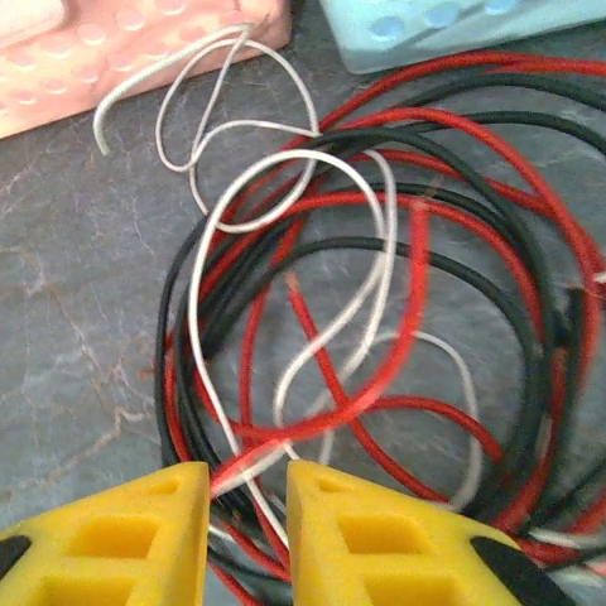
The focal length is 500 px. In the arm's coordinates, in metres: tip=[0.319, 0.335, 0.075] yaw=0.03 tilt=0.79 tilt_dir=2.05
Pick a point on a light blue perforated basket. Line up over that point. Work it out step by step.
Light blue perforated basket: pixel (381, 34)
Going straight down, the gripper lands at: (324, 462)
Error right in the picture ≈ 0.028 m
Error up in the picture ≈ 0.118 m
Picture right, in the arm's axes = (cos(yaw), sin(yaw)) = (cos(0.03), sin(0.03)) = (1.000, 0.030)
Picture up, in the arm's axes = (-sin(yaw), cos(yaw)) = (-0.030, 1.000)
Move = error right × picture right + error up × picture up = 0.028 × (1.000, 0.030) + 0.118 × (-0.030, 1.000) = (0.024, 0.119) m
Goal = tip + move = (0.319, 0.335) + (0.024, 0.119) = (0.343, 0.454) m
Length of the move = √(0.024² + 0.119²) = 0.121 m
Lined up before the move (within 0.02 m)? 0.121 ≥ 0.02, so no
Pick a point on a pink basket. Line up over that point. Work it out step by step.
Pink basket: pixel (8, 68)
Going straight down, the gripper lands at: (324, 462)
Error right in the picture ≈ -0.093 m
Error up in the picture ≈ 0.129 m
Picture right, in the arm's axes = (cos(yaw), sin(yaw)) = (cos(0.03), sin(0.03)) = (1.000, 0.030)
Picture up, in the arm's axes = (-sin(yaw), cos(yaw)) = (-0.030, 1.000)
Move = error right × picture right + error up × picture up = -0.093 × (1.000, 0.030) + 0.129 × (-0.030, 1.000) = (-0.097, 0.126) m
Goal = tip + move = (0.319, 0.335) + (-0.097, 0.126) = (0.222, 0.461) m
Length of the move = √((-0.097)² + 0.126²) = 0.159 m
Lined up before the move (within 0.02 m)? 0.159 ≥ 0.02, so no
